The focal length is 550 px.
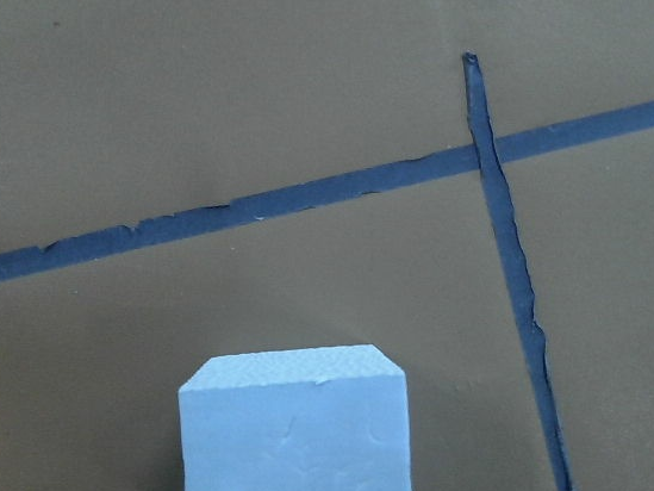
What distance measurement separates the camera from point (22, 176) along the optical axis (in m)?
0.199

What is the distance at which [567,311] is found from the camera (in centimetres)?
20.7

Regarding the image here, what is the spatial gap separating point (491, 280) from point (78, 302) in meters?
0.151

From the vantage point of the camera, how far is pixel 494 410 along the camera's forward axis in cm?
20.4

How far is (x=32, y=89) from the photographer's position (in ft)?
0.656

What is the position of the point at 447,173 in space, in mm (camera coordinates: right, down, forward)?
(45, -27, 207)

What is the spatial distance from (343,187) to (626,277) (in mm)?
112

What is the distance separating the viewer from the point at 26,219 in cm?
19.8

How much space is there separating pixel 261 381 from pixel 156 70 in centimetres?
12.3

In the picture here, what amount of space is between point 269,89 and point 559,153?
111 mm

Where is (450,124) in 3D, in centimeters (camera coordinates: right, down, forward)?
(4.6, -4.5, 20.8)

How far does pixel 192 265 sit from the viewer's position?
20.1 centimetres

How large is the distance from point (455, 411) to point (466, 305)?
39 millimetres

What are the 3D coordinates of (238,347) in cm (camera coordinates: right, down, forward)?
(-3.2, 3.7, 20.0)

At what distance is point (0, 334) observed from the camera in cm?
19.6

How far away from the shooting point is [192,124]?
20.3 cm

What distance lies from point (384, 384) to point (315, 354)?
0.161ft

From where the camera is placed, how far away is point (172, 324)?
19.9cm
